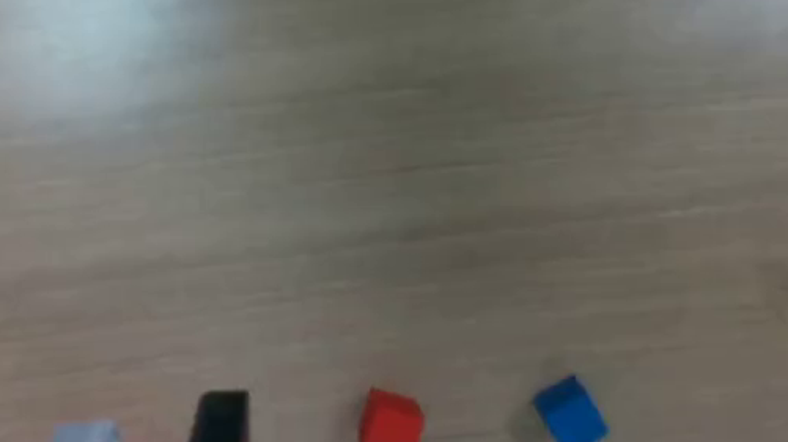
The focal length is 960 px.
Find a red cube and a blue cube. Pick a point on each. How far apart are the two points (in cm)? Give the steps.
Red cube: at (392, 425), depth ~ 48.5 cm
Blue cube: at (570, 414), depth ~ 49.3 cm
Offset across the image ~ 9.1 cm
Depth offset = 49.3 - 48.5 = 0.8 cm
Distance = sqrt(offset across the image**2 + depth offset**2) = sqrt(9.1**2 + 0.8**2) = 9.1 cm
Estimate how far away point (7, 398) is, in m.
0.499
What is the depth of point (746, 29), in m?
0.516
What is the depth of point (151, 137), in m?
0.498
